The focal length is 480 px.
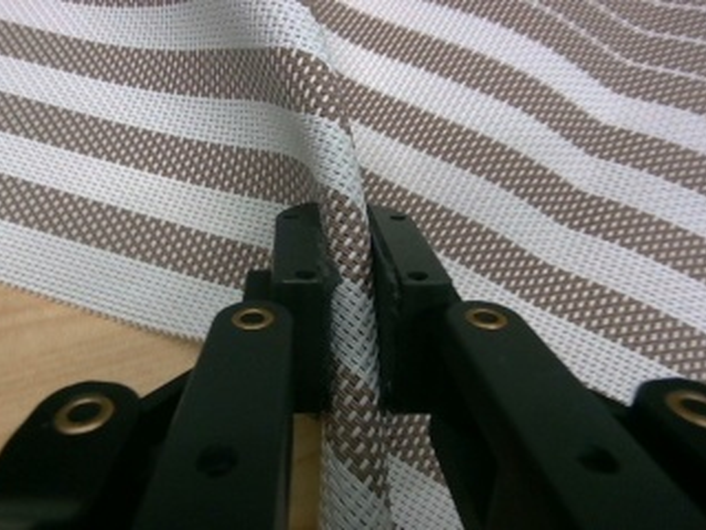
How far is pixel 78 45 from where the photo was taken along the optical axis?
0.156 meters

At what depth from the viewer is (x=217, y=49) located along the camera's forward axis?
0.144 m

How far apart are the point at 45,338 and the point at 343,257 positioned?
0.283 ft

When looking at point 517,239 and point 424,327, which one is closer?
point 424,327

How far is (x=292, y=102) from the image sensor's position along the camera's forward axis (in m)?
0.116

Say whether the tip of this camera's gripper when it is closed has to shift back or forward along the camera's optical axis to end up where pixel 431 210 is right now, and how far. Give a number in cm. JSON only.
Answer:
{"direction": "forward", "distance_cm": 3.9}

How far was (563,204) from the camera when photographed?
158 mm

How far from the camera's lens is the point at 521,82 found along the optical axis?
0.564 ft

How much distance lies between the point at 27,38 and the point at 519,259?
17.6cm

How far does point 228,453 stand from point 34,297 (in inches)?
3.78

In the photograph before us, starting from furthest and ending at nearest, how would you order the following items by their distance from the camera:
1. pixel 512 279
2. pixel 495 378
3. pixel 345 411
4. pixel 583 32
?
pixel 583 32 → pixel 512 279 → pixel 345 411 → pixel 495 378

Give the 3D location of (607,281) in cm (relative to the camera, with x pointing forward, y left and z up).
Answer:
(14.1, -7.1, -0.5)

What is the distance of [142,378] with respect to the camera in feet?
0.386

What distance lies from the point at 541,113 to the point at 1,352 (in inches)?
7.20

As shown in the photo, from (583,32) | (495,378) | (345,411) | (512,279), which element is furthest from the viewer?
(583,32)

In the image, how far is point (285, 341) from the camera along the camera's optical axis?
0.071 meters

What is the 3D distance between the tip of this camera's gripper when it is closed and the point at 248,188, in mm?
42

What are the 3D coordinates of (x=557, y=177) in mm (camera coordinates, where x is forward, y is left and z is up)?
(161, -66, 28)

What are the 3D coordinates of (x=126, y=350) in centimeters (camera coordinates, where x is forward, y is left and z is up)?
(11.7, 5.7, -2.2)

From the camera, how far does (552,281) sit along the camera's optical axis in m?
0.138

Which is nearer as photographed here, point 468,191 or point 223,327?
point 223,327

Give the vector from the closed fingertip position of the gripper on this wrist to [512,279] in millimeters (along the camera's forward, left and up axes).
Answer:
(29, -49, -9)

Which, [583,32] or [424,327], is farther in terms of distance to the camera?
[583,32]

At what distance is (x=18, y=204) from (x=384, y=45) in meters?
0.128

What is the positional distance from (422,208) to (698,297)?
0.085 meters

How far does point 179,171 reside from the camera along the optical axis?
0.139m

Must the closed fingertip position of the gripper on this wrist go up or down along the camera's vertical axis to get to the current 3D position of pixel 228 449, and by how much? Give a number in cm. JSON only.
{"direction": "down", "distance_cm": 2.5}
